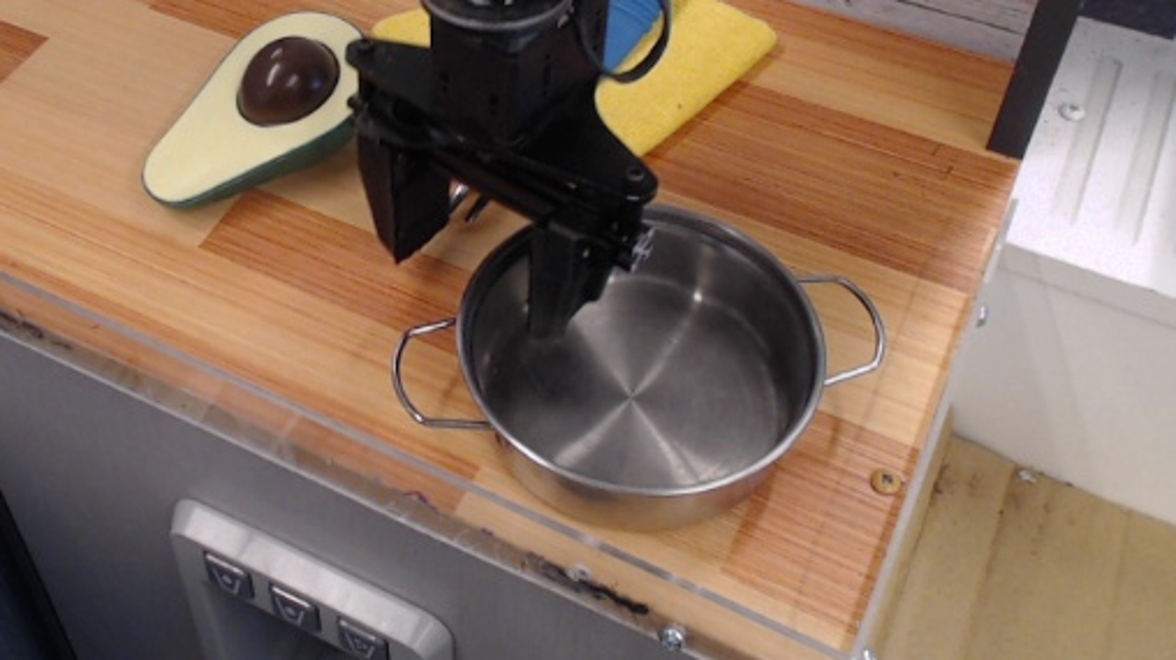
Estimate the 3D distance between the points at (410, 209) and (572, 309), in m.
0.065
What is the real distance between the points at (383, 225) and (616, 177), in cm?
9.1
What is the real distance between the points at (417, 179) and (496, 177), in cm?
3.8
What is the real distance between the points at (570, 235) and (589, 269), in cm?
1.1
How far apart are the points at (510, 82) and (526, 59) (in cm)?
0.7
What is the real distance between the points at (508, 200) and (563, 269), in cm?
2.7
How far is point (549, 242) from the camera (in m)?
0.375
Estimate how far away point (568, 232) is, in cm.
37.0
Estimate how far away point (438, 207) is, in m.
0.439
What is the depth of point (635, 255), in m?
0.371
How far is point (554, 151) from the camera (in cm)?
37.0
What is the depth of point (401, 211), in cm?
42.1
